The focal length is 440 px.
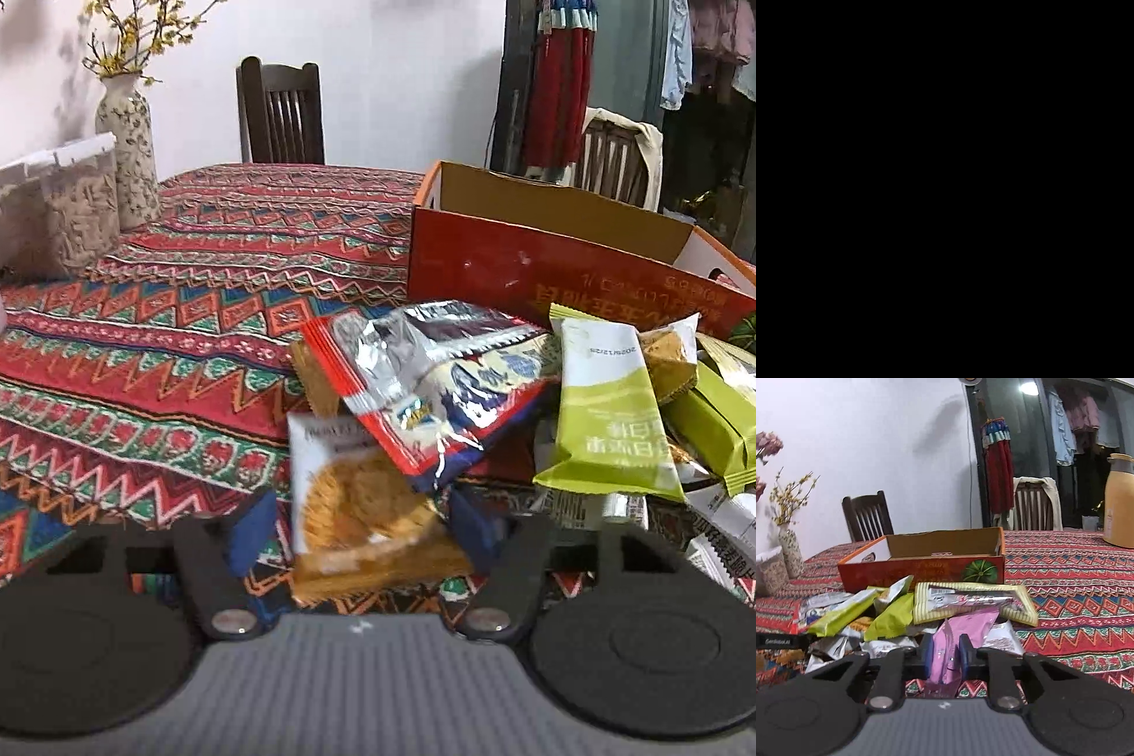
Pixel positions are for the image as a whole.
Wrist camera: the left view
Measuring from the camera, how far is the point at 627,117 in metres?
1.59

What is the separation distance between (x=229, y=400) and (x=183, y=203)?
0.43 m

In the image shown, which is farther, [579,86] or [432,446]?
[579,86]

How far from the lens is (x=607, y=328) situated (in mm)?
214

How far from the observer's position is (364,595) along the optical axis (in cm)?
14.3

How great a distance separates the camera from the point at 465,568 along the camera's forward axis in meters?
0.15

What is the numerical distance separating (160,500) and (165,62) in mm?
730

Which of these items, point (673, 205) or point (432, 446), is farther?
point (673, 205)

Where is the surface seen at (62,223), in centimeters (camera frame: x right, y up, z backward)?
(-29.3, 14.7, -30.9)

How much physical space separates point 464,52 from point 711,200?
3.02 m

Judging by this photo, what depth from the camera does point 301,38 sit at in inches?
37.65

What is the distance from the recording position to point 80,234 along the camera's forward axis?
1.103ft

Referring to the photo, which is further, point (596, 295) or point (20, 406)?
point (596, 295)

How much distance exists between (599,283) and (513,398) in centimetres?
14.8

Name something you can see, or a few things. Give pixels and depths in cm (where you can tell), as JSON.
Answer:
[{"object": "patterned vase", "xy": [128, 156], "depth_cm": 39.2}, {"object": "biscuit packet", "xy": [364, 500], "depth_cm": 16.3}, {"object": "clear lidded container", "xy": [62, 215]}, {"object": "open orange cardboard box", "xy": [573, 279], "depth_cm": 27.0}]

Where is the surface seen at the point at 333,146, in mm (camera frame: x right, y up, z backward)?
(-157, 860, -1455)

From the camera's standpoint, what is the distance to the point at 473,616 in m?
0.06

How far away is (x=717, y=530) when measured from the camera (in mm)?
143
